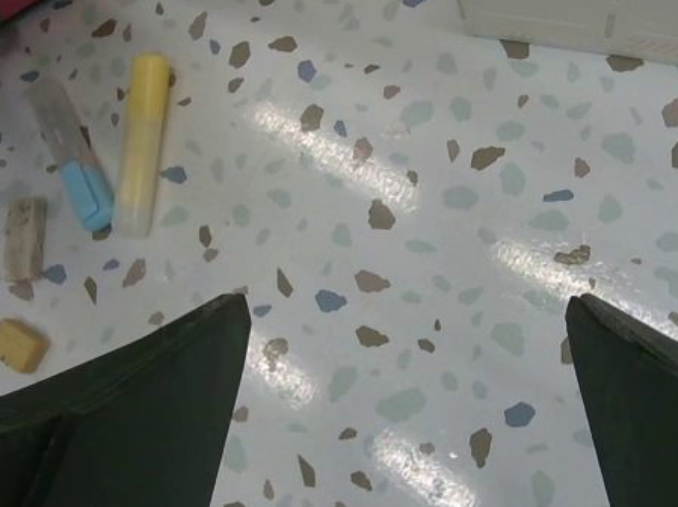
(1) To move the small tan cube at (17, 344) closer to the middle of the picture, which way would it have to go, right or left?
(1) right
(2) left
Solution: 1
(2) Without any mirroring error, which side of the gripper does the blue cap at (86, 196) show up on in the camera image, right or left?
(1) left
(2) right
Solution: 1
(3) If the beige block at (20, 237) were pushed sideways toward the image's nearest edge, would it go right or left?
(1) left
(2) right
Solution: 1
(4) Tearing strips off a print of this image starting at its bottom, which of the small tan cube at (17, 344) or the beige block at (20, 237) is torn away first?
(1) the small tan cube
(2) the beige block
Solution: 1
